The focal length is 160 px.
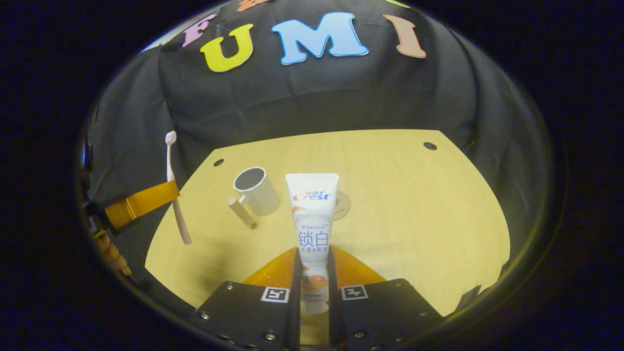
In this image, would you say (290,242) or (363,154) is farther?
(363,154)

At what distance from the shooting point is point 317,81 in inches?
20.00

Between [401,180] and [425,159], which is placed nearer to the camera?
[401,180]

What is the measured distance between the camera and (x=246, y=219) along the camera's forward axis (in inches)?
10.77

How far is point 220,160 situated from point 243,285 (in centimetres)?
65.6

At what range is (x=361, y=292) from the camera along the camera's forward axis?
0.06 m

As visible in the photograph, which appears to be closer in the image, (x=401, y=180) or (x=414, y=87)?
(x=401, y=180)

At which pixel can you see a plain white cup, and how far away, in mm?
(257, 190), 276 mm

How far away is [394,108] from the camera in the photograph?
534 mm

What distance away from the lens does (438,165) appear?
35.1cm

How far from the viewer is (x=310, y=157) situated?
483mm

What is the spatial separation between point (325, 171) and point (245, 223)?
25.2cm

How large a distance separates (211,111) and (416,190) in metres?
0.95

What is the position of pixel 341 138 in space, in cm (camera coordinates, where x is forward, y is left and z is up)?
(54.9, -10.7, 17.3)

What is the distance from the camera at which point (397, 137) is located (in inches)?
19.80

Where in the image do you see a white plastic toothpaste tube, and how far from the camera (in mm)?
(313, 214), 111 mm

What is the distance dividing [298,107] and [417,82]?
0.55m

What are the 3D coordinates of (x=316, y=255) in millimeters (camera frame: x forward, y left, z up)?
(122, -3, -74)

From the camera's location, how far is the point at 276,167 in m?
0.47
